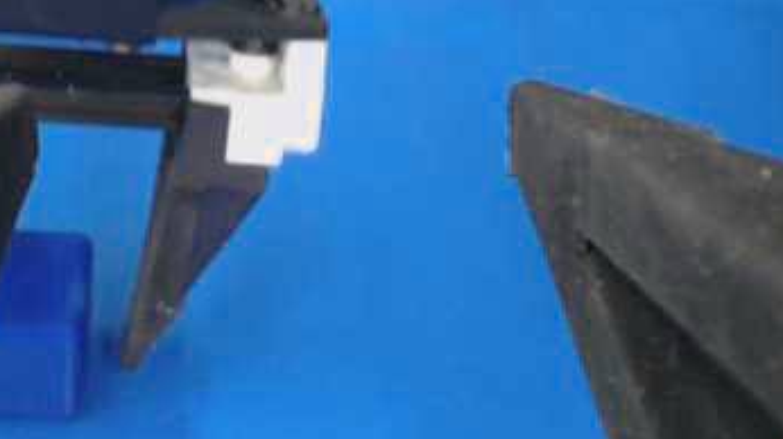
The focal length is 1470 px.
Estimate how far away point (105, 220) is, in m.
0.477
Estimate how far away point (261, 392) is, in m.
0.438
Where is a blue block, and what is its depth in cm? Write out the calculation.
Location: (26, 367)
Endpoints: (19, 415), (35, 234)
Apparent size = √((35 − 19)² + (415 − 234)²) = 182 px
Physical size ≈ 5.3 cm
Distance = focal length × physical size / apparent size = 1470 × 5.3 / 182 = 42.8 cm
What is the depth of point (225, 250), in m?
0.476
